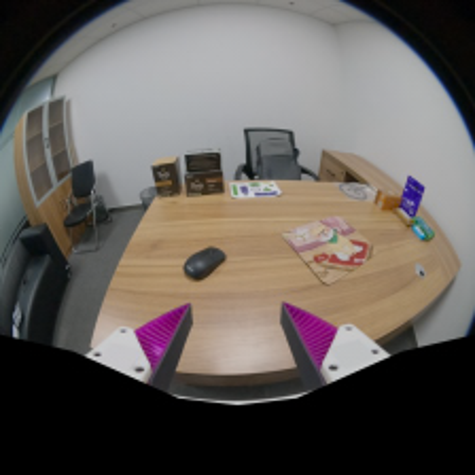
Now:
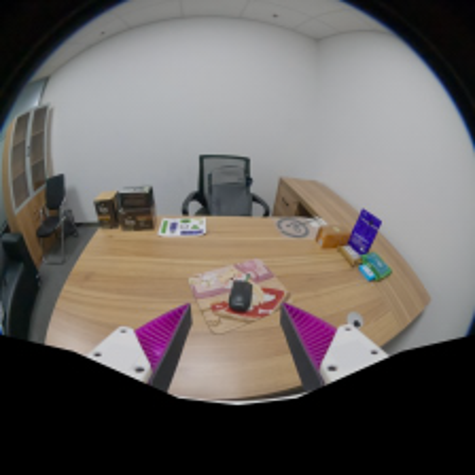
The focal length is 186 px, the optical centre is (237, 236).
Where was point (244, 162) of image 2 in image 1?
[288, 134]
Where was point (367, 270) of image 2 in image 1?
[419, 230]
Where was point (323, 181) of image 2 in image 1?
[360, 154]
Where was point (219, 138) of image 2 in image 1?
[257, 114]
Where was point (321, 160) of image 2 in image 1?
[356, 134]
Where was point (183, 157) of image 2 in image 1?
[222, 133]
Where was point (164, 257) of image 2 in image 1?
[247, 217]
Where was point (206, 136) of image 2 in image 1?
[244, 112]
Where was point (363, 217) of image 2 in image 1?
[410, 183]
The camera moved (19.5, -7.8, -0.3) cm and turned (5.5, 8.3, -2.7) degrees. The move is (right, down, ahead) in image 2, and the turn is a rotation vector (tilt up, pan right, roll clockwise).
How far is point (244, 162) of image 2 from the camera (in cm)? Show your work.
Match in image 1: (288, 134)
Lens distortion: too large to triangulate
Estimated depth ≈ 145.4 cm
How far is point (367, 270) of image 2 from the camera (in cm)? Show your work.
Match in image 1: (419, 230)
Lens distortion: too large to triangulate
Estimated depth ≈ 61.6 cm
